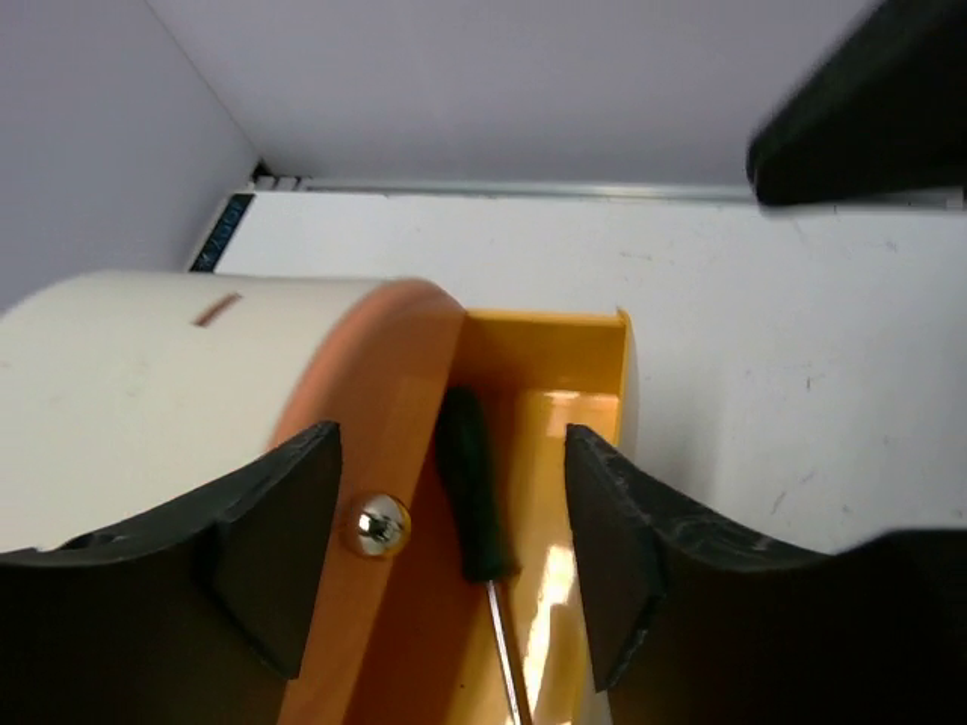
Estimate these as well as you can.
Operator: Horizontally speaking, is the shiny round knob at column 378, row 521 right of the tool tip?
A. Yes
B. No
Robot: B
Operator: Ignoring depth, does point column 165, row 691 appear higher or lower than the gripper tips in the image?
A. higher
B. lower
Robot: B
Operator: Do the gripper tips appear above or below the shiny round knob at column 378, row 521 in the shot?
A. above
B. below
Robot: A
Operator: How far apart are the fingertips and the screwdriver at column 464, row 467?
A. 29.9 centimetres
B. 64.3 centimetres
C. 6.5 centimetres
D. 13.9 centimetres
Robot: D
